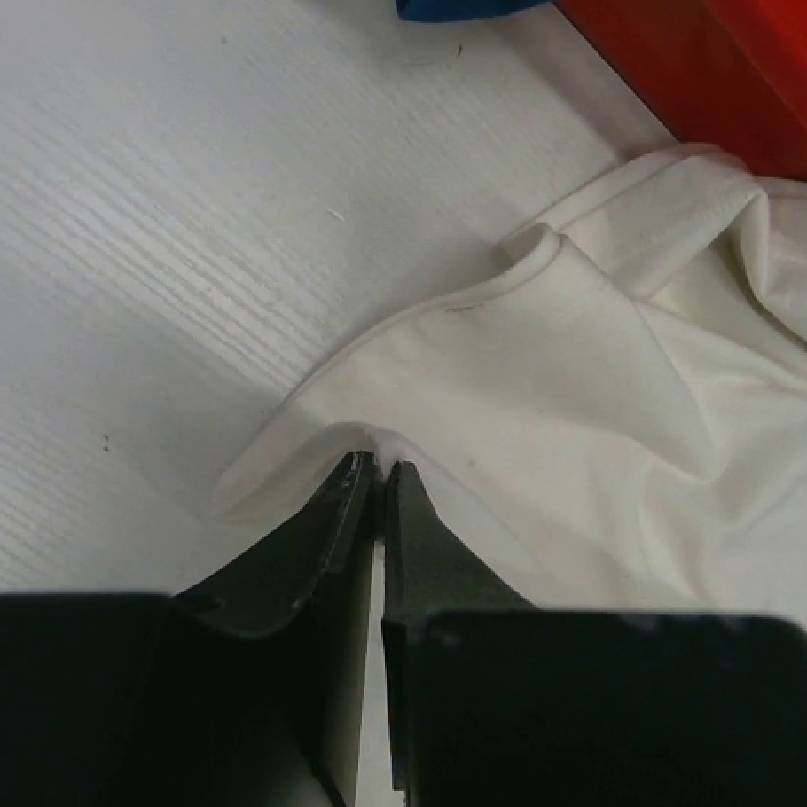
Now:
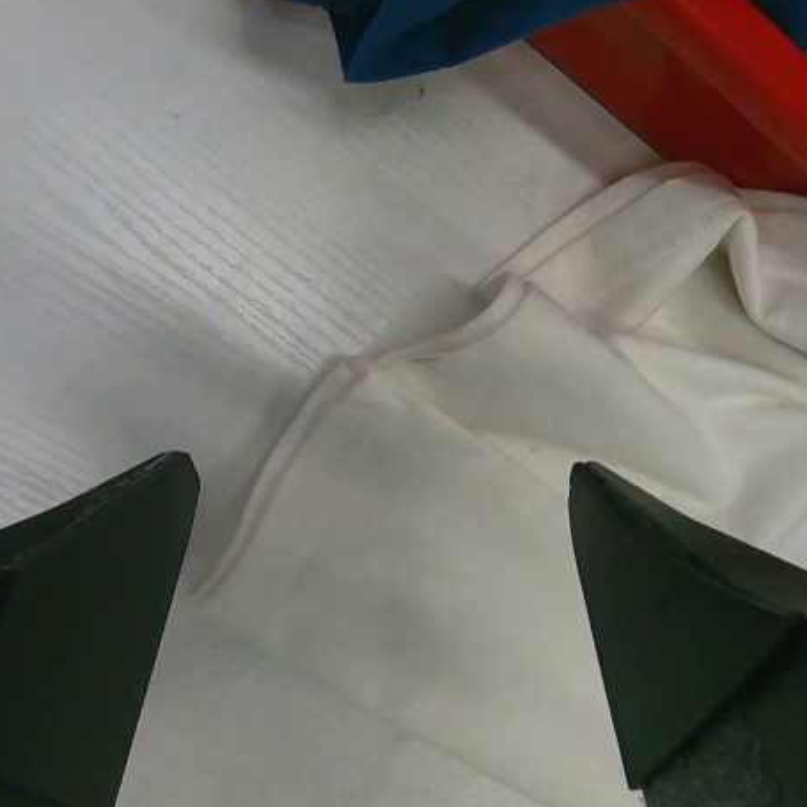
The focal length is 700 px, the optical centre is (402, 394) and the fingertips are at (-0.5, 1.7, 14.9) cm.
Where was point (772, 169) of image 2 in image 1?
[782, 157]
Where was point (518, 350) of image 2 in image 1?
[552, 301]
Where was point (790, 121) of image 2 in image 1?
out of view
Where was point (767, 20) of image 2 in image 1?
out of view
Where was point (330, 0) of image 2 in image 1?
out of view
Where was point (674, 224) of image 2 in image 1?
[693, 198]
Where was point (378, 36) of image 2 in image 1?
out of view
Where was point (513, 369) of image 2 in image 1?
[545, 321]
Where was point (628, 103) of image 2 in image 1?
[653, 82]
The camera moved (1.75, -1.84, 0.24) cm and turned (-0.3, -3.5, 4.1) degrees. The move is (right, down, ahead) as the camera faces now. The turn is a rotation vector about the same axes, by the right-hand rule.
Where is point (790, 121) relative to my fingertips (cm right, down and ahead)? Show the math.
In image 1: out of view, so can't triangulate
Depth ≈ 16.7 cm
Right of the camera ≈ 9.4 cm
Down from the camera ≈ -6.6 cm
From the fingertips = (right, down, depth) - fingertips = (9.4, -6.6, 16.7) - (-0.5, 1.7, 14.9) = (9.9, -8.3, 1.8) cm
Between the fingers? no
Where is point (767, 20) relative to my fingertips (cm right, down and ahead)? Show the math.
In image 1: out of view, so can't triangulate
Depth ≈ 15.8 cm
Right of the camera ≈ 8.4 cm
Down from the camera ≈ -8.6 cm
From the fingertips = (right, down, depth) - fingertips = (8.4, -8.6, 15.8) - (-0.5, 1.7, 14.9) = (8.9, -10.3, 0.9) cm
Between the fingers? no
